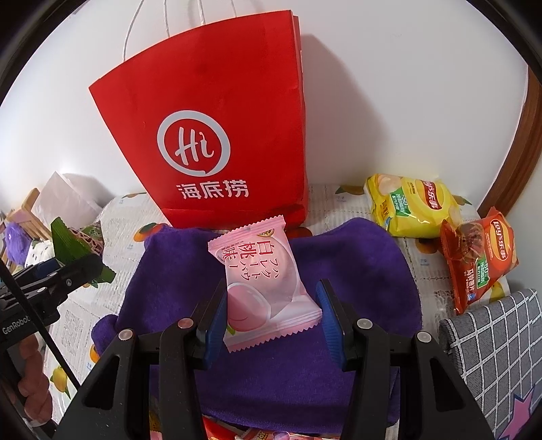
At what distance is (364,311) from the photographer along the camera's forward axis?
20.2 centimetres

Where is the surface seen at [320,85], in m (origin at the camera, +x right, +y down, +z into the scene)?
(0.062, -0.195, 0.226)

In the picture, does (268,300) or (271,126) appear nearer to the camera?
(268,300)

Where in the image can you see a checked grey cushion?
(501, 342)

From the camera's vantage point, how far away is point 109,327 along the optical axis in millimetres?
175

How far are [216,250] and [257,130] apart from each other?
0.383 feet

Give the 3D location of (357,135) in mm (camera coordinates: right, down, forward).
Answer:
(128, -146, 281)

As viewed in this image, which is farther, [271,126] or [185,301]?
[185,301]

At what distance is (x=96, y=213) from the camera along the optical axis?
40.8cm

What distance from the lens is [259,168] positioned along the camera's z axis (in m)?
0.211

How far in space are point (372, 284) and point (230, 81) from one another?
24.4 centimetres

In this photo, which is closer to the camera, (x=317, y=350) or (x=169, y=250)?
(x=317, y=350)

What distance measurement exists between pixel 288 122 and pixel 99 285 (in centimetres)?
39.6

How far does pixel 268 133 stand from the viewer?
178 mm

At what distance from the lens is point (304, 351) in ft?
0.630

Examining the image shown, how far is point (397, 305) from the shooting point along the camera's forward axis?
0.174m

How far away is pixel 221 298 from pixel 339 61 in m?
0.290

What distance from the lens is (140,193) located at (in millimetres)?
416
